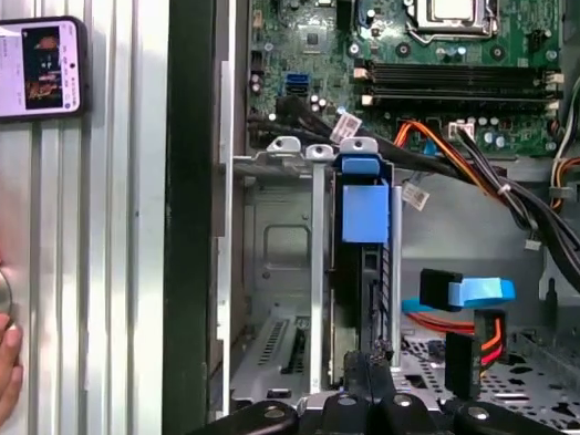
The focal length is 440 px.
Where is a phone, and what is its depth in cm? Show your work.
Pixel: (35, 65)
Opposite edges: (34, 18), (39, 116)
Apparent size = √((39 - 34)² + (116 - 18)²) = 98 px
Physical size ≈ 7.7 cm
Depth = focal length × physical size / apparent size = 440 × 7.7 / 98 = 34.6 cm
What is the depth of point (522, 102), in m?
0.316
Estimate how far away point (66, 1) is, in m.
0.352
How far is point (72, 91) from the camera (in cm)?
33.9
